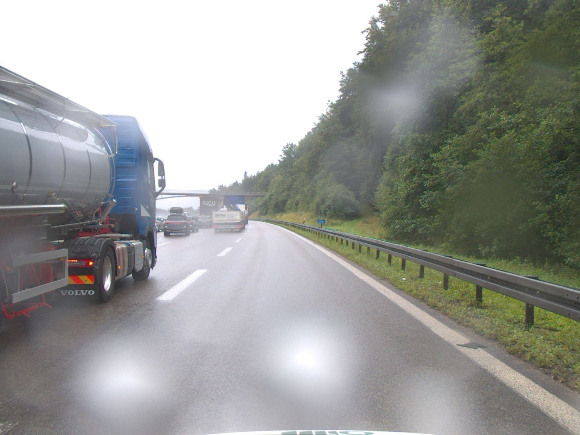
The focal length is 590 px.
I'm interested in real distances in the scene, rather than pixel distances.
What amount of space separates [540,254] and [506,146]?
3.97 m

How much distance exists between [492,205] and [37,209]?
1871 cm

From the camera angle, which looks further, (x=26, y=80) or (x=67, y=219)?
(x=67, y=219)

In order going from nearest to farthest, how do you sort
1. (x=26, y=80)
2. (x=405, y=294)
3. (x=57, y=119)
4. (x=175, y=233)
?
(x=26, y=80), (x=57, y=119), (x=405, y=294), (x=175, y=233)

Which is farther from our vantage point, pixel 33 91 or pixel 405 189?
pixel 405 189

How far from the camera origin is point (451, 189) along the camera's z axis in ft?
83.8

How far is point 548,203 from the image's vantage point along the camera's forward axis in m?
21.8

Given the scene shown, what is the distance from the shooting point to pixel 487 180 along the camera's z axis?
2332 centimetres

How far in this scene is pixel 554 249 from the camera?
2124cm

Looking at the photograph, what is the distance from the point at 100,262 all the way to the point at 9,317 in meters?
2.66

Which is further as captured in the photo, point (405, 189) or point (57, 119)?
point (405, 189)

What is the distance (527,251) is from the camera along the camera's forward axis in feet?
78.5

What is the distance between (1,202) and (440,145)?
2877cm

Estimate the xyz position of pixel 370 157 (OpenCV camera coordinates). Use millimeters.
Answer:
(10142, -7149, 73262)

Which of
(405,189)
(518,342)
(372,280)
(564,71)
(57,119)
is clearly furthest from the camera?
(405,189)

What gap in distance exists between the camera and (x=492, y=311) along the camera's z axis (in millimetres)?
9118

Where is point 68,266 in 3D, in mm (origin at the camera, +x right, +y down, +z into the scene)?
(-3571, 761, 9495)

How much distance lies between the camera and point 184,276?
1456cm

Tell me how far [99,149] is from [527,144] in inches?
523

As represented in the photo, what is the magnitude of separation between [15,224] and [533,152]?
15431mm

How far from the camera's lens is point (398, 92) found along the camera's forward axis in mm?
62787

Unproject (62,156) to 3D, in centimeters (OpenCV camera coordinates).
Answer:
(-341, -88, 880)

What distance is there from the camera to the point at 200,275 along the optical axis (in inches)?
595
